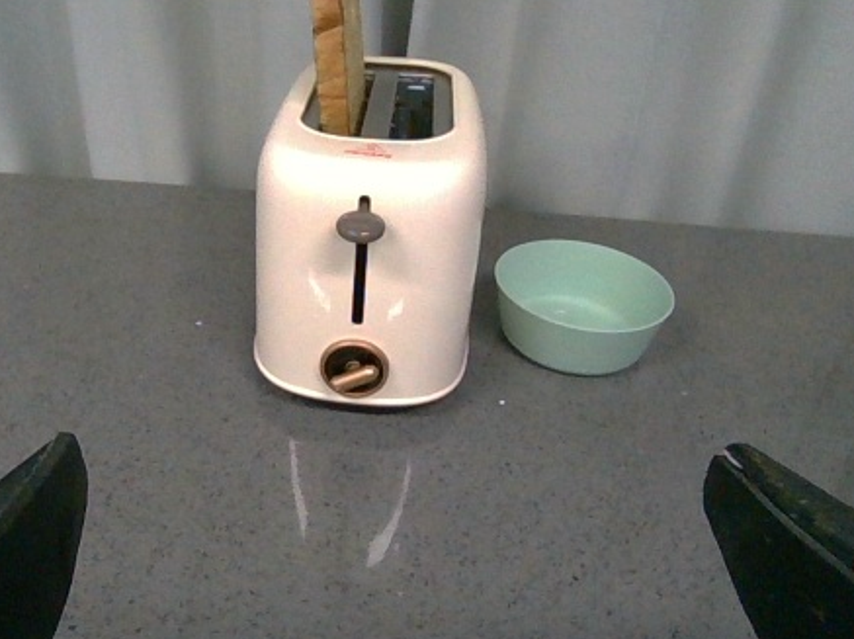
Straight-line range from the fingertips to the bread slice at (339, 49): 37.9 cm.
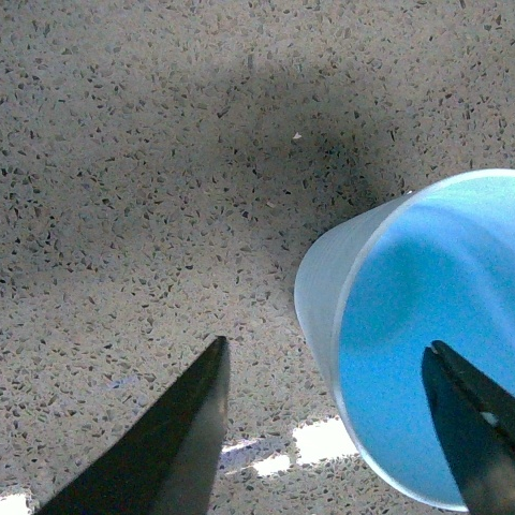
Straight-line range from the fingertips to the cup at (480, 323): 6.8 cm.
